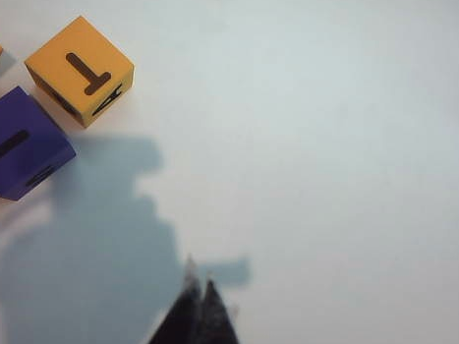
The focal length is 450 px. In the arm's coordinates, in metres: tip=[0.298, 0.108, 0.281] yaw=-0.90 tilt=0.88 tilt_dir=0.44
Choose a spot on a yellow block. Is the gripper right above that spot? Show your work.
Yellow block: at (79, 67)
Going straight down, the gripper lands at: (139, 263)
Offset right in the image: about -0.054 m
Offset up in the image: about 0.126 m
Image right, in the arm's axes = (cos(yaw), sin(yaw)) = (cos(-0.90), sin(-0.90)) = (0.622, -0.783)
Image up, in the arm's axes = (-sin(yaw), cos(yaw)) = (0.783, 0.622)
Move = offset right * image right + offset up * image up = -0.054 * (0.622, -0.783) + 0.126 * (0.783, 0.622) = (0.065, 0.121) m
New position = tip + move = (0.298, 0.108) + (0.065, 0.121) = (0.363, 0.229) m
Length of the move = sqrt(0.065^2 + 0.121^2) = 0.137 m
Lined up (within 0.02 m)? 0.137 >= 0.02, so no
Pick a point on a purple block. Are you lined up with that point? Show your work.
Purple block: at (12, 143)
Going straight down, the gripper lands at: (139, 263)
Offset right in the image: about -0.087 m
Offset up in the image: about 0.072 m
Image right, in the arm's axes = (cos(yaw), sin(yaw)) = (cos(-0.90), sin(-0.90)) = (0.622, -0.783)
Image up, in the arm's axes = (-sin(yaw), cos(yaw)) = (0.783, 0.622)
Move = offset right * image right + offset up * image up = -0.087 * (0.622, -0.783) + 0.072 * (0.783, 0.622) = (0.002, 0.113) m
New position = tip + move = (0.298, 0.108) + (0.002, 0.113) = (0.300, 0.221) m
Length of the move = sqrt(0.002^2 + 0.113^2) = 0.113 m
Lined up (within 0.02 m)? 0.113 >= 0.02, so no
